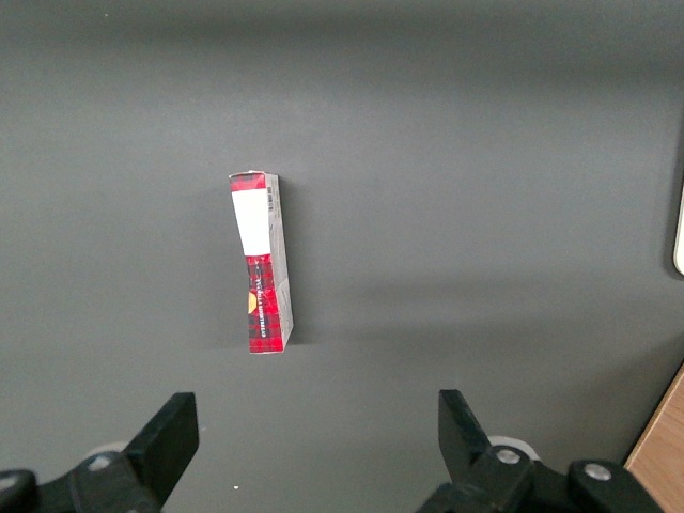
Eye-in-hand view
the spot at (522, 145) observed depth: 20 in
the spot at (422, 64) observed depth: 19 in
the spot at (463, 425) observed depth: 4 in
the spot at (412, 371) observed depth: 22 in
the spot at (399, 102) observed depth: 19 in
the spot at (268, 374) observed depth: 22 in
